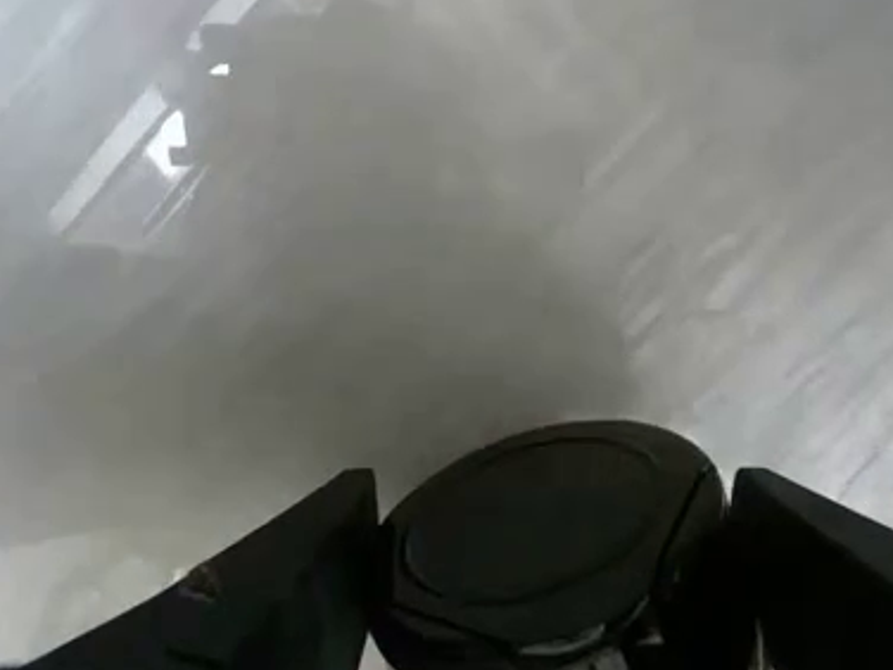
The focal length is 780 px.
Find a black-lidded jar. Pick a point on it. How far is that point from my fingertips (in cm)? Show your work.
Where the fingertips would meet: pixel (575, 515), depth ≈ 10.9 cm
Black-lidded jar: pixel (564, 623), depth ≈ 8.1 cm
Forward = object depth - fingertip depth = 8.1 - 10.9 = -2.8 cm
Right of the fingertips ≈ -0.4 cm
Down from the fingertips ≈ 0.7 cm
Straight-line distance = sqrt(forward^2 + right^2 + down^2) = sqrt((-2.8)^2 + (-0.4)^2 + 0.7^2) = 2.9 cm
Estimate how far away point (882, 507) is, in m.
0.138
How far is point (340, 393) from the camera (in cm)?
10.9
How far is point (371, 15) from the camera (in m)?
0.096
